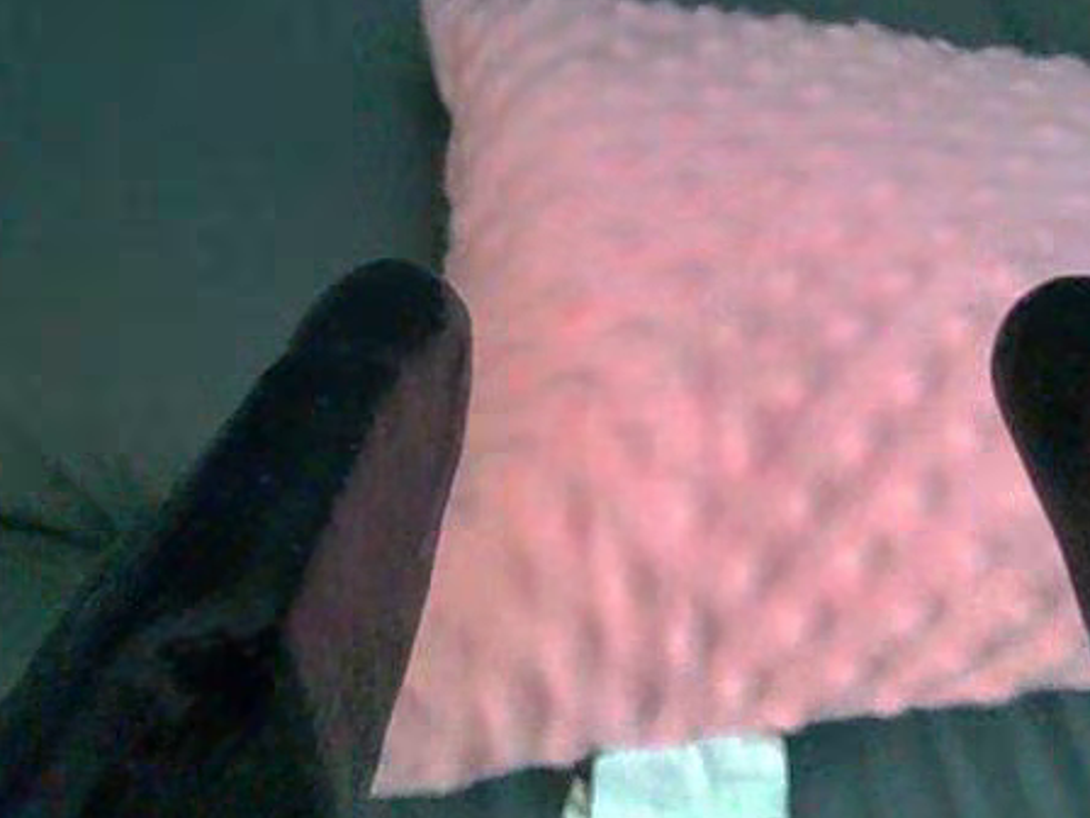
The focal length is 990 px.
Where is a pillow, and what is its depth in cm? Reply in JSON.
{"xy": [857, 402], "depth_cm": 22.4}
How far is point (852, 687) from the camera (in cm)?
22.8
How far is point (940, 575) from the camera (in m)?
0.223
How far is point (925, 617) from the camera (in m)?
0.225
